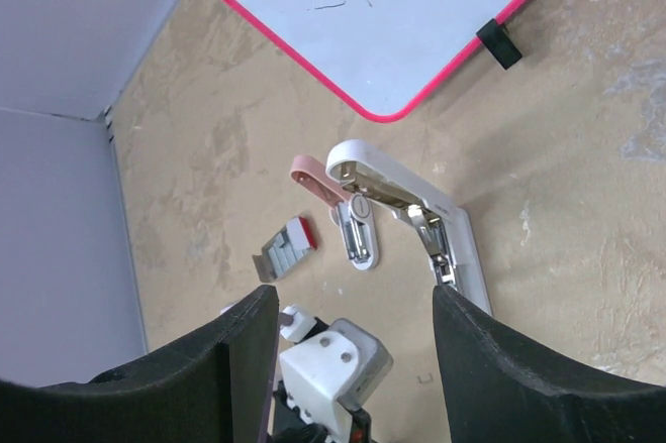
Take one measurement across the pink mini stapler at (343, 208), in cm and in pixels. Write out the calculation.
Actual span ≈ 10.3 cm
Edges: (306, 155), (377, 257)
Apparent span = √((377 - 306)² + (257 - 155)²) = 124 px
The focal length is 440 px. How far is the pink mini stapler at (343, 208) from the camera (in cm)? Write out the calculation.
Depth = focal length × actual span / apparent span = 440 × 10.3 / 124 = 36.5 cm
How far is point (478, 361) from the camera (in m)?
0.092
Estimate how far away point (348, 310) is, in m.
0.408
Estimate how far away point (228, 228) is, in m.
0.543
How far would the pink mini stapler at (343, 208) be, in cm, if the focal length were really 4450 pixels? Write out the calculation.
Depth = focal length × actual span / apparent span = 4450 × 10.3 / 124 = 369.6 cm
